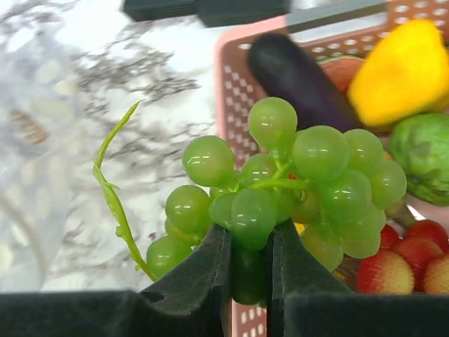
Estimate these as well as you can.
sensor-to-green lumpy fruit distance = 27.3 cm
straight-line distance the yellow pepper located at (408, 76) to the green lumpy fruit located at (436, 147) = 6.1 cm
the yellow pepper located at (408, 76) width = 8.2 cm
